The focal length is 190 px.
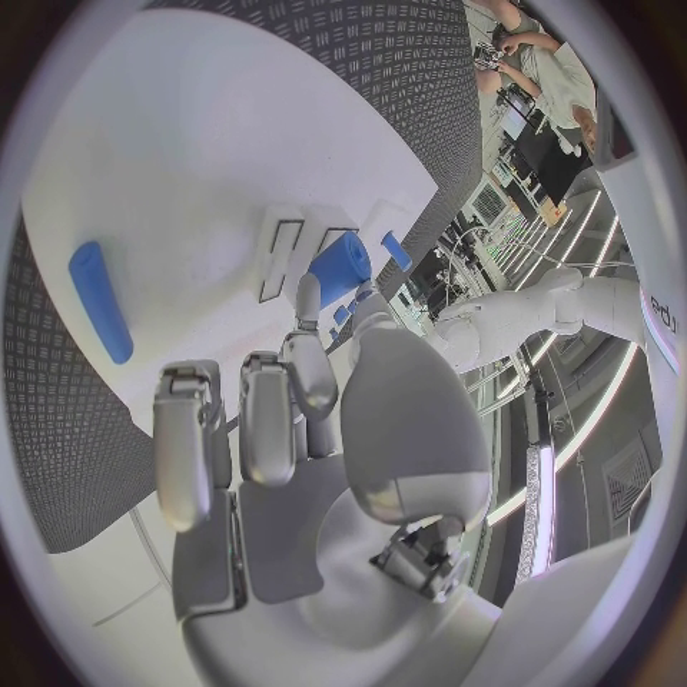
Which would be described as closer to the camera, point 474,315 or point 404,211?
point 404,211

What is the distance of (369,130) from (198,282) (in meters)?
0.131

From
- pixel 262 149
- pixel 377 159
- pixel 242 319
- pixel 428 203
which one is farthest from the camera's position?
pixel 428 203

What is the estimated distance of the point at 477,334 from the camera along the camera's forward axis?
0.310m

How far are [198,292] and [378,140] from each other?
0.145m

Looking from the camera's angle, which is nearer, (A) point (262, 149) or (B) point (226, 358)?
(A) point (262, 149)

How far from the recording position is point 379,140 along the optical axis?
0.108 metres

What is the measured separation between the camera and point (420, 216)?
288 mm

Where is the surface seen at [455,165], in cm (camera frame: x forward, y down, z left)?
(23.0, -23.4, -19.7)

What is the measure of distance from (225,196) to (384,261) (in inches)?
10.90

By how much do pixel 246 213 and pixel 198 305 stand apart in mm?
55

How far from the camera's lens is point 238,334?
15.8 cm

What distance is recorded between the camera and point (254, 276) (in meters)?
0.124

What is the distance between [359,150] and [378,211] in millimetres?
77

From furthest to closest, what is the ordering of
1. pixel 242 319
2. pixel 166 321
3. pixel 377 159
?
pixel 242 319
pixel 377 159
pixel 166 321

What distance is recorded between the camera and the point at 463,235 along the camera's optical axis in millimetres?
588

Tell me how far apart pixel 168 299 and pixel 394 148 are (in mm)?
181

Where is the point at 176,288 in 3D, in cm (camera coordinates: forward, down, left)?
(8.2, -2.4, 8.6)

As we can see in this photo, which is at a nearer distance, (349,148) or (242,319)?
(349,148)

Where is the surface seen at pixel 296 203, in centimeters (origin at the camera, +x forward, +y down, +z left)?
(10.6, -6.8, 2.4)

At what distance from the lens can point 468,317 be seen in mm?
326

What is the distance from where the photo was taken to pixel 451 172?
239mm

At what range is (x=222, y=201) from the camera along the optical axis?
0.236 feet
